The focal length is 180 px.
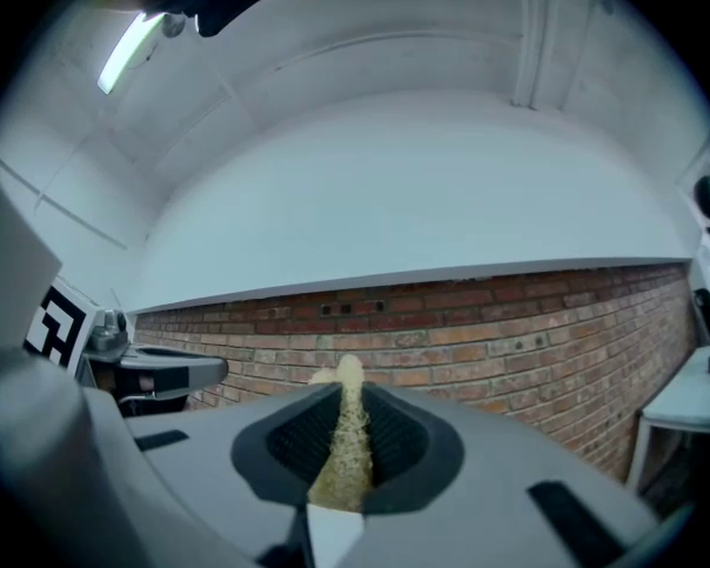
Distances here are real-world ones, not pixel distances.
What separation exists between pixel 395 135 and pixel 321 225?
0.629 meters

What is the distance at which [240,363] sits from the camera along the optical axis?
2.061ft

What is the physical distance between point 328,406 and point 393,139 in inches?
40.02

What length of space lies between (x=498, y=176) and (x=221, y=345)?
53.97 inches

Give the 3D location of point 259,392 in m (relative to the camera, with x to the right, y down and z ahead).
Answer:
(-0.369, 0.412, 0.565)

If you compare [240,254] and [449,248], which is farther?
[240,254]

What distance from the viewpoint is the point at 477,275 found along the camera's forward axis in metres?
0.483

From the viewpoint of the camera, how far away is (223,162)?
111.4cm

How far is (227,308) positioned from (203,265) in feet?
0.812

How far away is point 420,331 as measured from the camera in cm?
52.6

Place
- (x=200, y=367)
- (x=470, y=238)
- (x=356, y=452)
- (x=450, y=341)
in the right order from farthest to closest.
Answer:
(x=450, y=341) > (x=470, y=238) > (x=200, y=367) > (x=356, y=452)

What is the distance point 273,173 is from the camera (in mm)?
838

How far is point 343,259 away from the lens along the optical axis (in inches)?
20.66

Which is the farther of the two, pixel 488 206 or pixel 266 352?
pixel 266 352

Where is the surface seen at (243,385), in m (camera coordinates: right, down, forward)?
(-0.453, 0.407, 0.589)

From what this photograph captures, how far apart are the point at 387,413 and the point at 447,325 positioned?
1.698 ft

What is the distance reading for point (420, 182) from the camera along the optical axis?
0.575 metres

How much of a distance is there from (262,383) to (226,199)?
103.8 cm

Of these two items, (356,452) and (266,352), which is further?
(266,352)

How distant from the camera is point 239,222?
0.748 m

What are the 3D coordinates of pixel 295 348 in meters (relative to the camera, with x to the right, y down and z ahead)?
(-0.215, 0.232, 0.599)

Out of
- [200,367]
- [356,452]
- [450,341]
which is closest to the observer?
[356,452]

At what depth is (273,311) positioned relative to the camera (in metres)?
0.680
